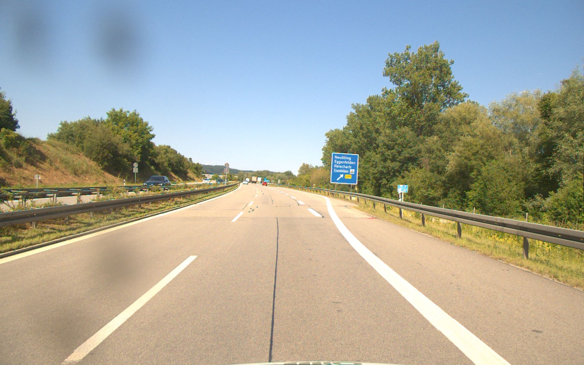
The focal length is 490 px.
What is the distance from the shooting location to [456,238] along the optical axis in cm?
1340

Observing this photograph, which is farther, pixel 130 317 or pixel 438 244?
pixel 438 244

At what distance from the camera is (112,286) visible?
24.1 feet

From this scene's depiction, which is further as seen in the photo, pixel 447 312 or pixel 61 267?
pixel 61 267

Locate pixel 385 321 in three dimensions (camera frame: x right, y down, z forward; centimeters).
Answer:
(98, 150, 544)

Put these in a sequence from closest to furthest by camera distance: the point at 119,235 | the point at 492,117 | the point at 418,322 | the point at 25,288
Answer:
the point at 418,322 → the point at 25,288 → the point at 119,235 → the point at 492,117

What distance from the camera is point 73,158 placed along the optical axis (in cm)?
7287

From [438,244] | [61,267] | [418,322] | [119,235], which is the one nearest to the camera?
[418,322]

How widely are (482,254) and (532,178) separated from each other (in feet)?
115

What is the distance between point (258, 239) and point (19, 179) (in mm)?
41874

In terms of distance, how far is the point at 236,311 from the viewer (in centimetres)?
601

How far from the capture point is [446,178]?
6370 cm

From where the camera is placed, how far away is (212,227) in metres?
16.6

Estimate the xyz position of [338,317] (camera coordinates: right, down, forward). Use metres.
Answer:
(0.49, 1.51, 5.66)

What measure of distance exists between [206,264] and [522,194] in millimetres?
44106

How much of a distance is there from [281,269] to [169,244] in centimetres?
446

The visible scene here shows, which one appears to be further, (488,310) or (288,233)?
(288,233)

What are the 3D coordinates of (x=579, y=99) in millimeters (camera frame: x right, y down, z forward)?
(20120, -5403, 34909)

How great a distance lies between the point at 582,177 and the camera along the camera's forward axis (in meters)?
31.6

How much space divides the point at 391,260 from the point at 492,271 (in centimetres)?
192

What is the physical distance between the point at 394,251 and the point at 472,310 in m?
5.06

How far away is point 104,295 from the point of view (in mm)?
6743

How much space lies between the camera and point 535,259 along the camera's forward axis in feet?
32.7
